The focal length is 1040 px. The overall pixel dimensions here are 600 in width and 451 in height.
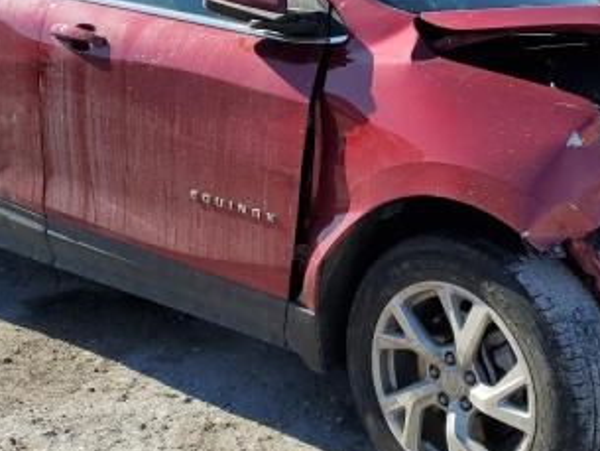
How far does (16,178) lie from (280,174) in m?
1.34

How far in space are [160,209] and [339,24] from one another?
0.92 meters

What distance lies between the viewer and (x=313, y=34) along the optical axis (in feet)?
10.2

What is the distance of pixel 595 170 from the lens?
2605 millimetres

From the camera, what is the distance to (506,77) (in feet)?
9.21

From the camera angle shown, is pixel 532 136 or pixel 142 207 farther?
pixel 142 207

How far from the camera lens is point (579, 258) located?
9.24 feet

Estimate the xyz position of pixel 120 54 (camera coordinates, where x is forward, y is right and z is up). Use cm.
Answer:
(355, -60, 58)

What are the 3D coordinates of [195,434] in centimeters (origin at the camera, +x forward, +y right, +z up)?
(359, -35, -70)

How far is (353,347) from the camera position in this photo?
320 centimetres

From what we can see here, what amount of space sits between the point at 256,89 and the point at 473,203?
84 centimetres

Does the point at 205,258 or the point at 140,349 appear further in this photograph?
the point at 140,349

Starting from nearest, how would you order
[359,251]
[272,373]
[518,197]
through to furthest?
1. [518,197]
2. [359,251]
3. [272,373]

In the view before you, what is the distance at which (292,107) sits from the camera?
3141mm

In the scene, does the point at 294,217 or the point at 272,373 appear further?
the point at 272,373

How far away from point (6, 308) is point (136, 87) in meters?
1.63

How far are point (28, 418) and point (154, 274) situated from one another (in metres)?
0.65

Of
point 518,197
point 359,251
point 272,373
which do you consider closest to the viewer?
point 518,197

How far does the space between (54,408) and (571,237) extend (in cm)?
201

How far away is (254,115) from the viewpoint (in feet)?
10.6

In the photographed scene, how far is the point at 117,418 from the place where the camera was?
3.68 m

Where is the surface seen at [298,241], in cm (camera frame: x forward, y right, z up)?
(321, 0, -5)

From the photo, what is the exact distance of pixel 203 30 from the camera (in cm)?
339
